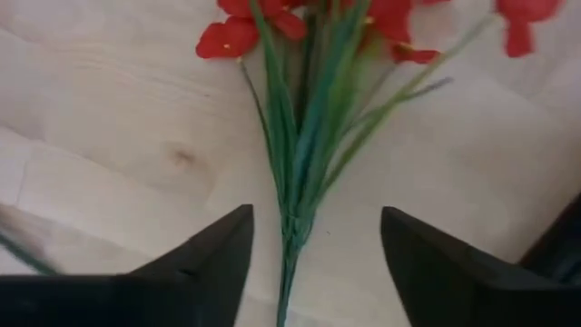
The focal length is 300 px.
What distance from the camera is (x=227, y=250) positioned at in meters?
0.074

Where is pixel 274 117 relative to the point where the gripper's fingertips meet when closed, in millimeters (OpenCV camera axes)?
(-20, -43, 43)

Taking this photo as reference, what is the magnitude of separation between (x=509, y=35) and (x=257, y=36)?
5.16 inches

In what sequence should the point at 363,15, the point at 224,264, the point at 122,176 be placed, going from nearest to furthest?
1. the point at 224,264
2. the point at 363,15
3. the point at 122,176

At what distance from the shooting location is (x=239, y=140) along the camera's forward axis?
0.163 meters

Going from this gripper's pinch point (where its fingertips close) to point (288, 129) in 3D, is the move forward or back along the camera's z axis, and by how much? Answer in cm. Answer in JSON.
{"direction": "forward", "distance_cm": 4.2}

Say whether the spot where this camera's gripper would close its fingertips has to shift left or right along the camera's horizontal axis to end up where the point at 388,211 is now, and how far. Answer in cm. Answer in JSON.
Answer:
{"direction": "right", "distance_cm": 2.3}

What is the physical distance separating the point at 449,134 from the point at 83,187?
21.3 cm

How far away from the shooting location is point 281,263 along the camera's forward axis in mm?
189

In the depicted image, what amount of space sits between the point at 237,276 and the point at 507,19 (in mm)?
178

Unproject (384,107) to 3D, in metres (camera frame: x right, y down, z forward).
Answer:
(0.051, -0.032, 0.161)

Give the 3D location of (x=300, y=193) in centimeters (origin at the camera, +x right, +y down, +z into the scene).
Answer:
(0.5, 1.5, 16.2)

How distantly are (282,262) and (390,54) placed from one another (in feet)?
0.443

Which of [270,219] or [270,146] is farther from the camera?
[270,219]

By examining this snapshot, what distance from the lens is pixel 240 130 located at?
16.2cm

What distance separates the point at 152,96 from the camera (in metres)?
0.154

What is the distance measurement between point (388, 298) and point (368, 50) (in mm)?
164

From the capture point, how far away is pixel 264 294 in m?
0.199

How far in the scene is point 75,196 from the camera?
170mm

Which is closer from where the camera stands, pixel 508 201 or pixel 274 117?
pixel 274 117

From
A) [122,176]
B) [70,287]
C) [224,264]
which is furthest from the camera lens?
[122,176]

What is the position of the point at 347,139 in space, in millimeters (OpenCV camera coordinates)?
(31, -15, 165)

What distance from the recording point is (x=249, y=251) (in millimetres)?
98

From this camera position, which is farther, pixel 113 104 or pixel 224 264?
pixel 113 104

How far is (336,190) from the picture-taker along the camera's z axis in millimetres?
176

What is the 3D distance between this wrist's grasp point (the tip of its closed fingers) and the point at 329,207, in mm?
72
